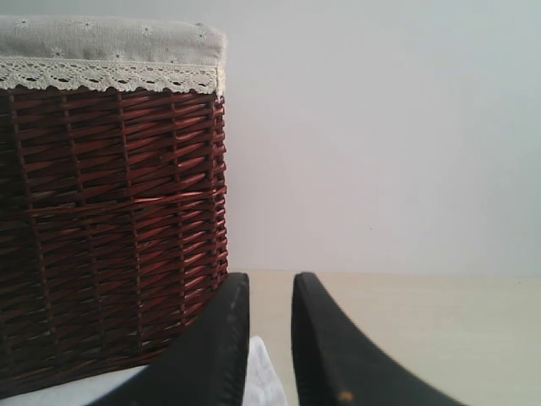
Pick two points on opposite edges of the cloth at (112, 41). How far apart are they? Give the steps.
Physical size ~ 4.9 cm
Endpoints: (111, 86), (113, 17)
Size in pixels = sqrt((113 - 111)**2 + (86 - 17)**2) = 69 px
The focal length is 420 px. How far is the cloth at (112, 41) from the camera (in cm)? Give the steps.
Depth = focal length * physical size / size in pixels = 420 * 4.9 / 69 = 29.8 cm
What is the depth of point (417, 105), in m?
0.56
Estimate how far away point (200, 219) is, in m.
0.38
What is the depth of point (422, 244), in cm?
63.2
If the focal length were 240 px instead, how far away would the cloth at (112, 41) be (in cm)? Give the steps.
Depth = focal length * physical size / size in pixels = 240 * 4.9 / 69 = 17.0 cm
